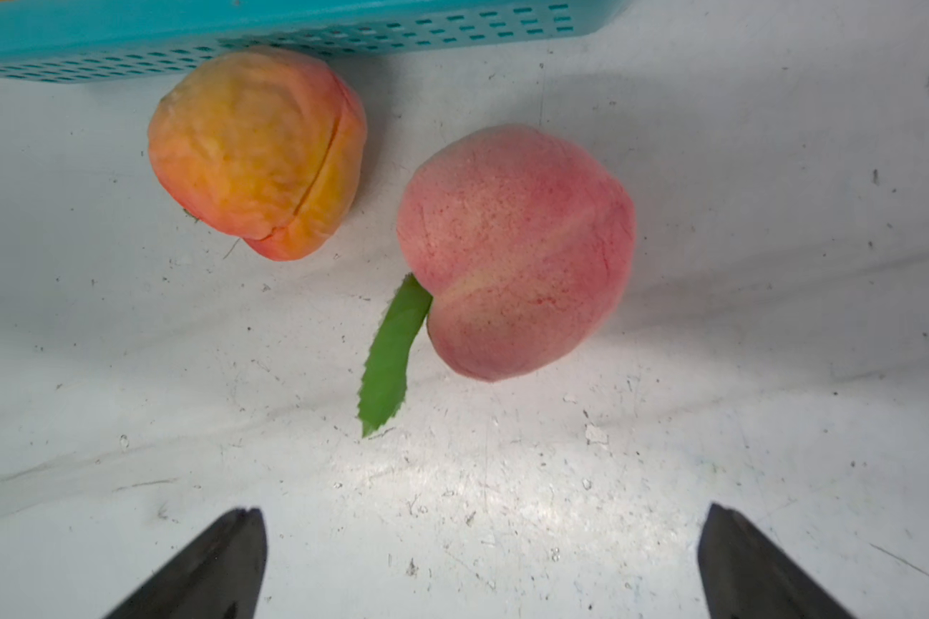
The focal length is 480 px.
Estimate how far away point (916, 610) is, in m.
0.157
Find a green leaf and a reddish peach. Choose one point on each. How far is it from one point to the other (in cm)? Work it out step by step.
Green leaf: pixel (388, 356), depth ≈ 13.4 cm
Reddish peach: pixel (517, 215), depth ≈ 12.8 cm
Offset in the image plane ≈ 5.0 cm
Depth offset = 13.4 − 12.8 = 0.6 cm
Straight-line distance = √(offset in the image plane² + depth offset²) = √(5.0² + 0.6²) = 5.0 cm
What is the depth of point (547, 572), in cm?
18.8
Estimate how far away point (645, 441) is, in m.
0.179
